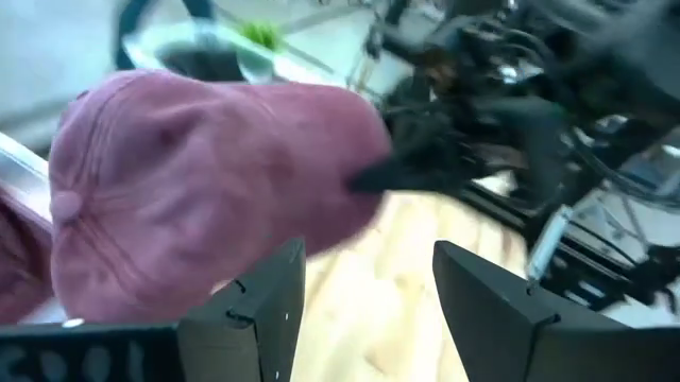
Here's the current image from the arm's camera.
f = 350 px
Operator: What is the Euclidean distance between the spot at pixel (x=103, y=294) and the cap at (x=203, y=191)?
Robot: 7.3 centimeters
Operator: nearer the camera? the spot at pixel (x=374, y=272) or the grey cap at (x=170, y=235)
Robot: I don't see any grey cap in this image.
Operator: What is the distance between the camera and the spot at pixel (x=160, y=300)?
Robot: 18.0 centimeters
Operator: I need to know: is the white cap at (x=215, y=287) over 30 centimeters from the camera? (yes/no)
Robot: No white cap in view, so I can't say.
